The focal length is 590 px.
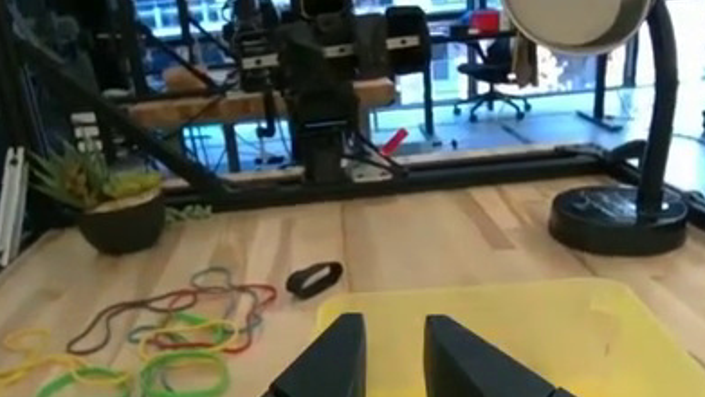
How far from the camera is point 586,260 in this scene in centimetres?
53.0

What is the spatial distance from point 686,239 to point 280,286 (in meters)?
0.385

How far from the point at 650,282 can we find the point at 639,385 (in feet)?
0.596

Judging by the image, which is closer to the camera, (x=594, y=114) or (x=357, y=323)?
(x=357, y=323)

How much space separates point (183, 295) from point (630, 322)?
37.2cm

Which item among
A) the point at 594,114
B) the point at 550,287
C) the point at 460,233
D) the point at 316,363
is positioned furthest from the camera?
the point at 594,114

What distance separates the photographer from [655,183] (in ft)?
1.865

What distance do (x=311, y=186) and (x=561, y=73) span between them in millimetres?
4181

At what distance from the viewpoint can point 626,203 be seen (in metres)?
0.583

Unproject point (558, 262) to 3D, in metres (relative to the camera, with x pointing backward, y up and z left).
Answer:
(-0.531, -0.058, -0.186)

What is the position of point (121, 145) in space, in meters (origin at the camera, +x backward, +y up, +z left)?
(-0.761, 0.068, 0.296)

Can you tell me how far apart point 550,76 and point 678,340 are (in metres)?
4.418

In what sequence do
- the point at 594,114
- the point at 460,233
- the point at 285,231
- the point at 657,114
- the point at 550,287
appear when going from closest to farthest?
the point at 550,287 < the point at 657,114 < the point at 460,233 < the point at 285,231 < the point at 594,114

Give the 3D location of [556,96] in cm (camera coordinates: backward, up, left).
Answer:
(-455.3, 77.0, -155.1)

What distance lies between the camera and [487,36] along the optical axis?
13.397ft

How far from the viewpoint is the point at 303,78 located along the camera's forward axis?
56.2 centimetres

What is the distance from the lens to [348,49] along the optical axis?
0.566 m

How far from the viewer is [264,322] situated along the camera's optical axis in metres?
0.472

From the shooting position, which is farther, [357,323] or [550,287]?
[550,287]

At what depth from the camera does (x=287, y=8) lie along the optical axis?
1.972 ft

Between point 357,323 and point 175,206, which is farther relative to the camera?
point 175,206

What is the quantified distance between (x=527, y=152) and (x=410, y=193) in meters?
0.189

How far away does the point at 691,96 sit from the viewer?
3887 millimetres
